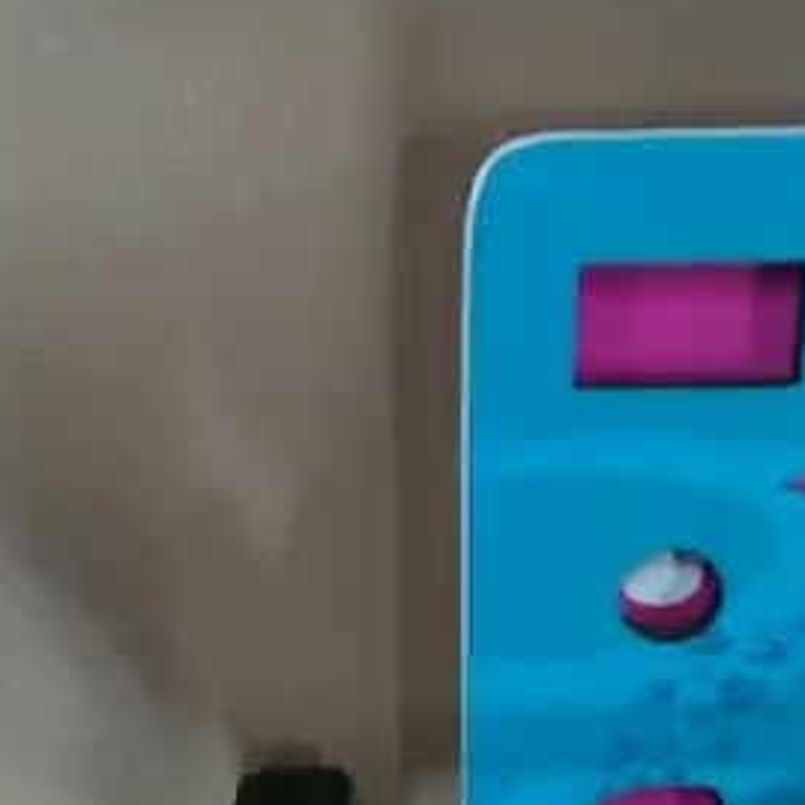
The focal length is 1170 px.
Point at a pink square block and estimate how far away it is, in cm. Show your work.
Position in the image: (650, 321)
Edge pixels: (579, 324), (800, 324)
Size in the image = 800 - 579 = 221 px
Real size: about 2.5 cm
Depth = focal length * real size / size in the image = 1170 * 2.5 / 221 = 13.2 cm
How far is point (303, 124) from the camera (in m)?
0.128
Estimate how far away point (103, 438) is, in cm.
14.1
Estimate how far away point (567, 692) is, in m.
0.144
